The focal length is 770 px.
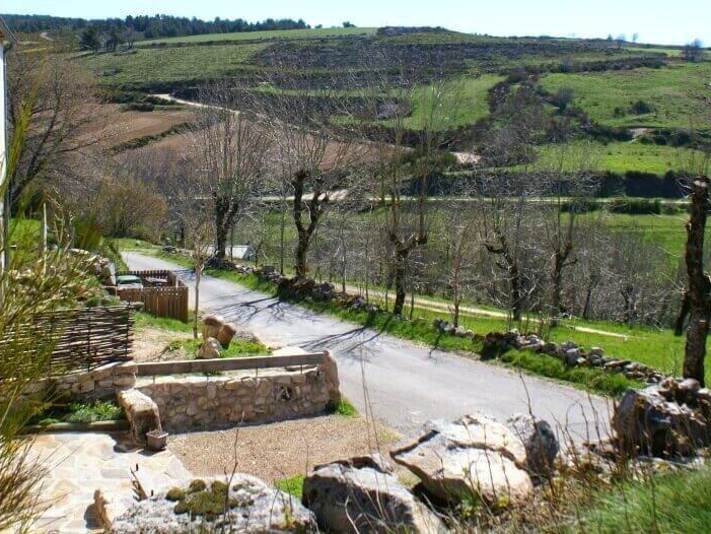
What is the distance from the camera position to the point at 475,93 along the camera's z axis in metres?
61.2

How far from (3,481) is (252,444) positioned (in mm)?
7944

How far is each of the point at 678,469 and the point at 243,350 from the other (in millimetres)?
10085

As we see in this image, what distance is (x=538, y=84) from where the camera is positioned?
71.6 metres

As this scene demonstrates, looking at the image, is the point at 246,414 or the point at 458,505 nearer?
the point at 458,505

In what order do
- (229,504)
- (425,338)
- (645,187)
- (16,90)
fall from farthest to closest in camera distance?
(645,187), (16,90), (425,338), (229,504)

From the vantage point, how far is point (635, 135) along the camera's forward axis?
219 feet

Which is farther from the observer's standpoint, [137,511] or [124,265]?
[124,265]

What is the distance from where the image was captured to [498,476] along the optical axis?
611 centimetres

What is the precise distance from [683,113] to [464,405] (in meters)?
59.9

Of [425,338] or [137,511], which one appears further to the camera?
[425,338]

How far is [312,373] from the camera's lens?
41.1ft

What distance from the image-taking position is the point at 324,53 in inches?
2909

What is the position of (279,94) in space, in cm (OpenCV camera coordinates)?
(-319, -723, 3266)

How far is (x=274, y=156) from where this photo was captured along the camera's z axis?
2981 cm

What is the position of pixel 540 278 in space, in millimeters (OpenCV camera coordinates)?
(7457, 470, 31153)

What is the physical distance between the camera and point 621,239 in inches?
1854

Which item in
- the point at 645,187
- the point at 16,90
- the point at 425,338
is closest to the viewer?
the point at 425,338

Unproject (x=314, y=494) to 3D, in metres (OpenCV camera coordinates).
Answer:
(-0.30, 1.66, 5.66)

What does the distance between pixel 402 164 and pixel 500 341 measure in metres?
8.59

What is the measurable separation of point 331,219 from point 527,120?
657 inches

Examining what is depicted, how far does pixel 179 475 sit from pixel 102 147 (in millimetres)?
25698

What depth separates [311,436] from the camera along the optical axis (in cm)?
1136
